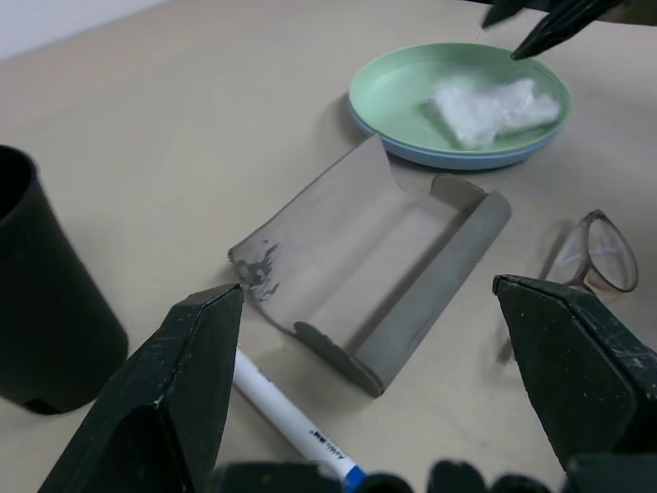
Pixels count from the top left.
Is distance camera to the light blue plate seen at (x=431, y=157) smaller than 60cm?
yes

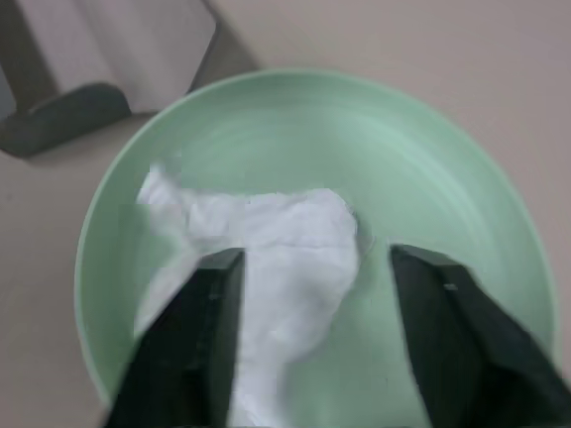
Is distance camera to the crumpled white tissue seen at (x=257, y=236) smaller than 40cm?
yes

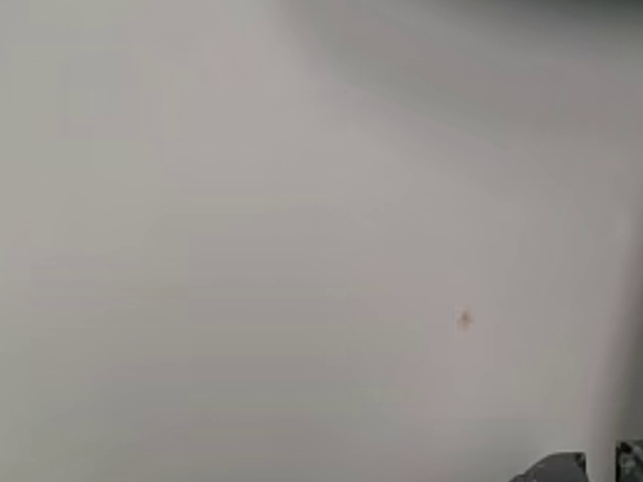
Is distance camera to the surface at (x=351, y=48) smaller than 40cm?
yes

